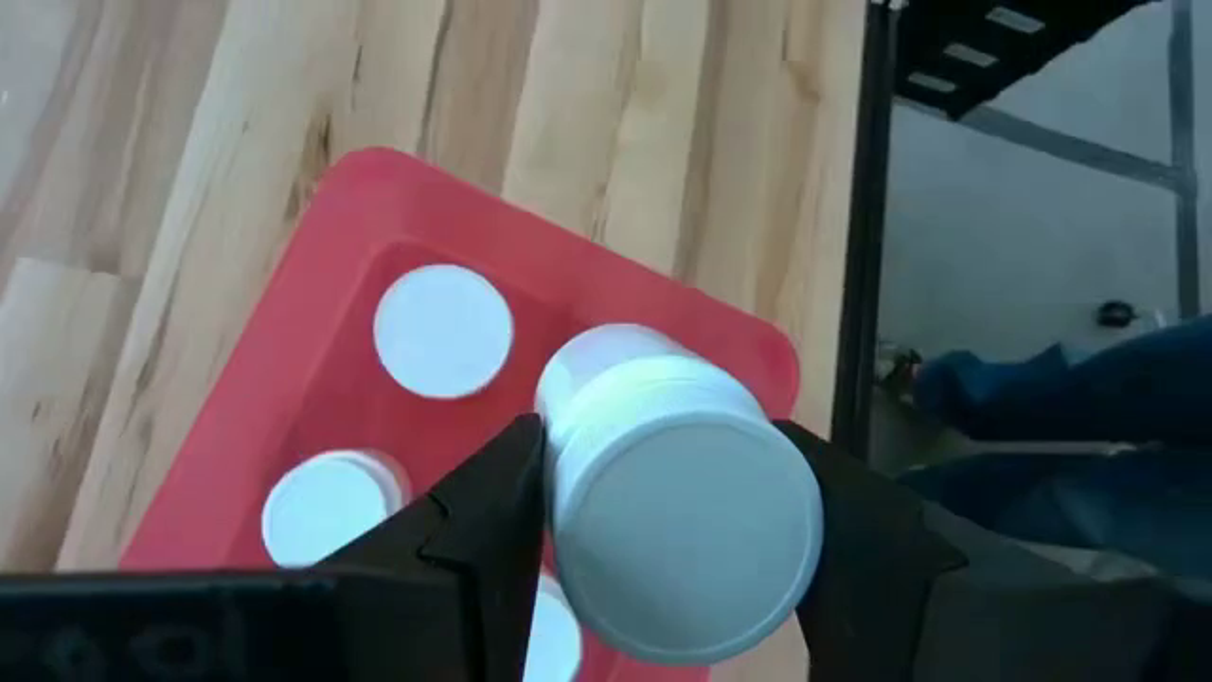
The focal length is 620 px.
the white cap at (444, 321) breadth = 2 in
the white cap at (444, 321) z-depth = 8 in
